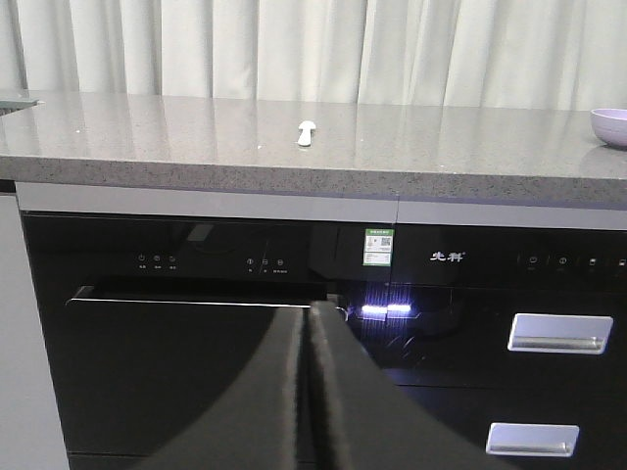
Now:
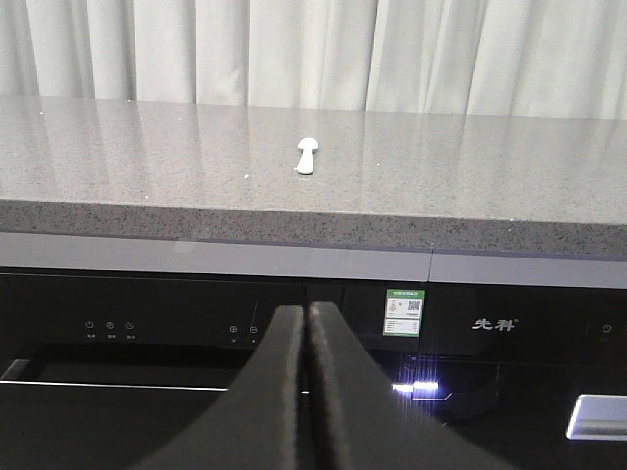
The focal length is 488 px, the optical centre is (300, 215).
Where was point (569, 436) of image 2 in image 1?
[510, 348]
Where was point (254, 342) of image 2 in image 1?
[265, 272]
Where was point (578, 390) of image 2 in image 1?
[515, 310]
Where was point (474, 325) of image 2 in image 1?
[431, 257]
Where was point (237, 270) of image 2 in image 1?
[253, 214]
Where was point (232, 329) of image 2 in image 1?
[249, 261]
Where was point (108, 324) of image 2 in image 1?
[155, 257]
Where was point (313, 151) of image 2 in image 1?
[312, 130]
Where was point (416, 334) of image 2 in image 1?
[388, 264]
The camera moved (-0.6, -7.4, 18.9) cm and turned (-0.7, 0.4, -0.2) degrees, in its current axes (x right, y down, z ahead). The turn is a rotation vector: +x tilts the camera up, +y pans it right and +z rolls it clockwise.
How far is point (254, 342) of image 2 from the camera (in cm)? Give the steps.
In image 1: (265, 272)
Lens distortion: small
Without the rotation = (265, 272) rotated by (0.7, -0.4, 0.2) degrees = (261, 266)
Disparity in y = 266 − 342 = -76 px
Pixels from centre = 266 − 215 = 51 px
Depth = (focal length × move down − pixels from centre × move ahead) / disparity = (488 × (-7.4) − 51 × 18.9) / (-76) = (-3611.2 − 963.9) / (-76) = -4575.1 / (-76) = 60.2 cm
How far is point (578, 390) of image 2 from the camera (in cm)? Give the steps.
In image 1: (515, 310)
Lens distortion: small
Without the rotation = (515, 310) rotated by (0.7, -0.4, 0.2) degrees = (510, 304)
Disparity in y = 304 − 390 = -86 px
Pixels from centre = 304 − 215 = 89 px
Depth = (focal length × move down − pixels from centre × move ahead) / disparity = (488 × (-7.4) − 89 × 18.9) / (-86) = (-3611.2 − 1682.1) / (-86) = -5293.3 / (-86) = 61.6 cm
